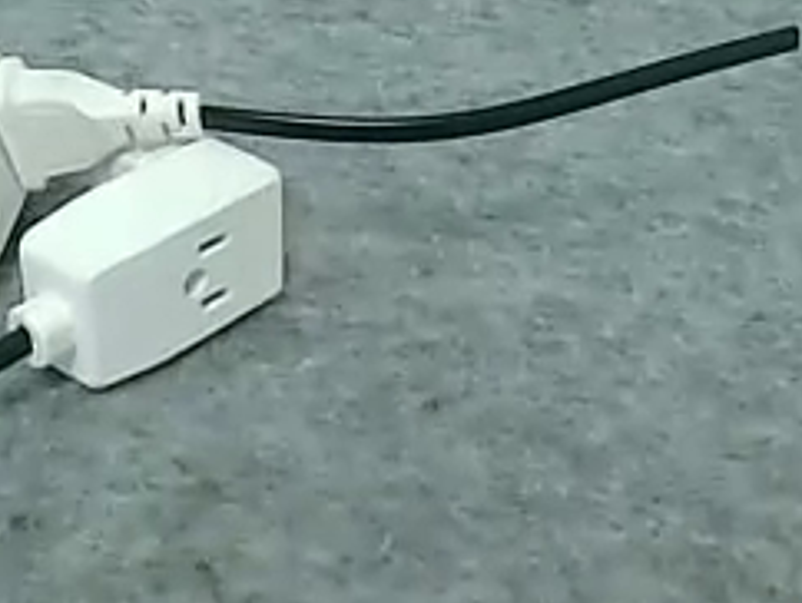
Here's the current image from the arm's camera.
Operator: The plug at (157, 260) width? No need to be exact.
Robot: 4 centimeters
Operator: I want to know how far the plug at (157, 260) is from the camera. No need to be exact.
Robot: 27 centimeters
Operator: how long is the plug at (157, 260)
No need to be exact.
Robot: 6 centimeters
